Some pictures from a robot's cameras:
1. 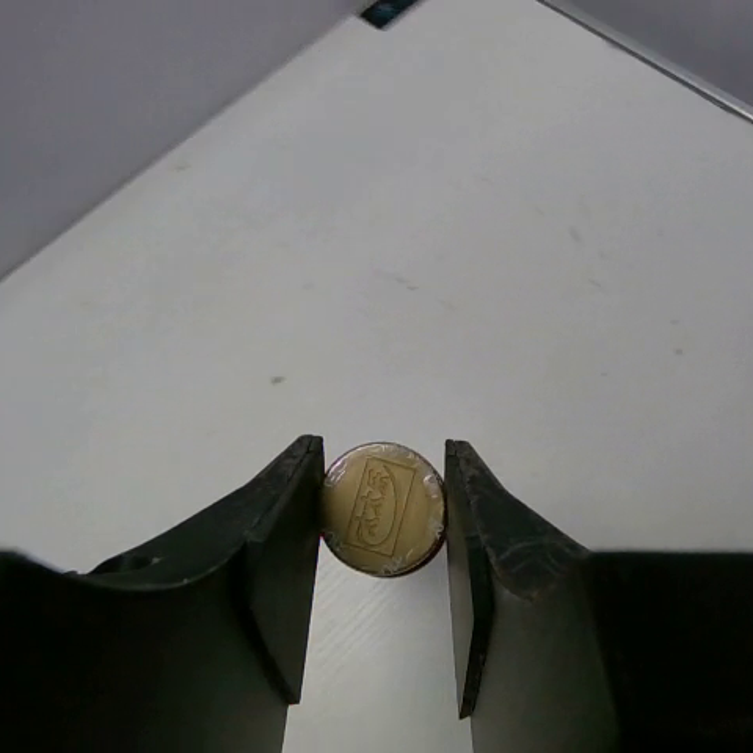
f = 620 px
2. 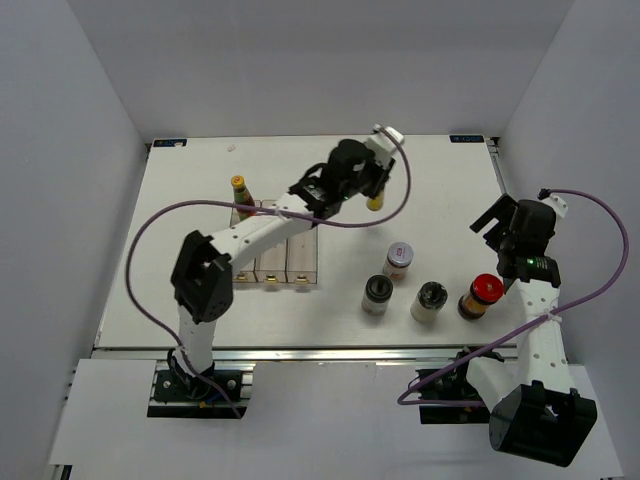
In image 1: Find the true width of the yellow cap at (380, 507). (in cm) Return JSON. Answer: {"estimate_cm": 2.6}
